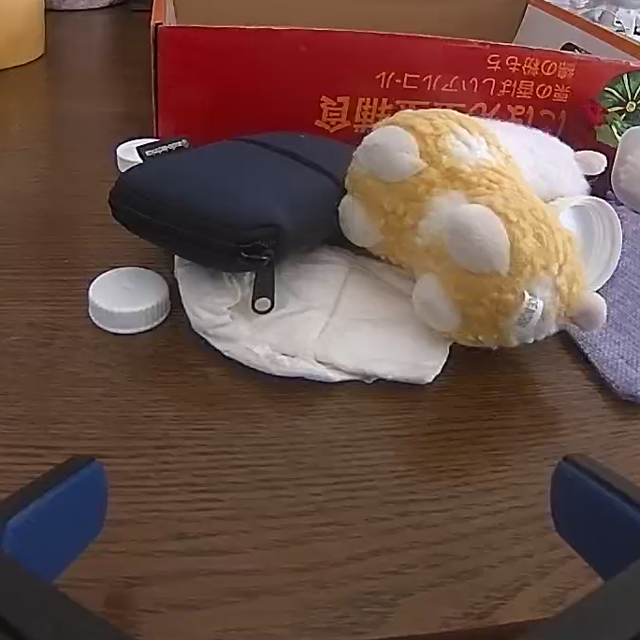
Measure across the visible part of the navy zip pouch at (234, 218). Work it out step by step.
True size ≈ 8.3 cm
Opposite edges: (110, 211), (338, 225)
Size in the image = √((338 - 110)² + (225 - 211)²) = 228 px
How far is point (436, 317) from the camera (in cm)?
22.5
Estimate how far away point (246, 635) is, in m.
0.147
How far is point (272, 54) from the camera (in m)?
0.343
